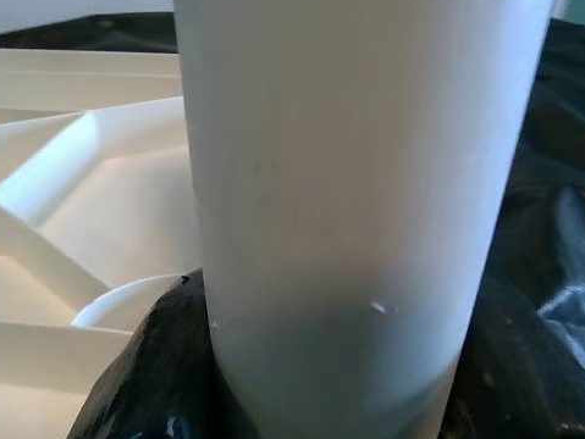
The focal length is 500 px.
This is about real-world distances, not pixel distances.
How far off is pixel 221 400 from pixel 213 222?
1.02 inches

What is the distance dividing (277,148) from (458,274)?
0.025 meters

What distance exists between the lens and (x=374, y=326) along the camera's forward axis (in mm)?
55

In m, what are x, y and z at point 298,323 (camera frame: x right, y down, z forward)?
(0.001, 0.012, 0.056)

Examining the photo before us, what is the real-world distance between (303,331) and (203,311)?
0.063 feet

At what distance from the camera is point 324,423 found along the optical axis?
60mm

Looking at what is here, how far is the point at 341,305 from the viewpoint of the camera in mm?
54

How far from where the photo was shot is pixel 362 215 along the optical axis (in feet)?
0.169

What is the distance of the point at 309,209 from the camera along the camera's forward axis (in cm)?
5.2

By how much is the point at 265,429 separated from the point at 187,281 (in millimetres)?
26

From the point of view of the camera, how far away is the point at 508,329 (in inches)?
2.49

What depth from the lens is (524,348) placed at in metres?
0.061

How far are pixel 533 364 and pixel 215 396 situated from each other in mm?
40

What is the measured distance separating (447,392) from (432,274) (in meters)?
0.021

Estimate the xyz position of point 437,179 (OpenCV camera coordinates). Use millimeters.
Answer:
(15, -4, 52)

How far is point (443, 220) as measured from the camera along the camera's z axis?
2.09 inches

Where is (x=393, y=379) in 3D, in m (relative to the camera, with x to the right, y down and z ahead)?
(0.012, 0.019, 0.058)

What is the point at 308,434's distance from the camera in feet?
0.202
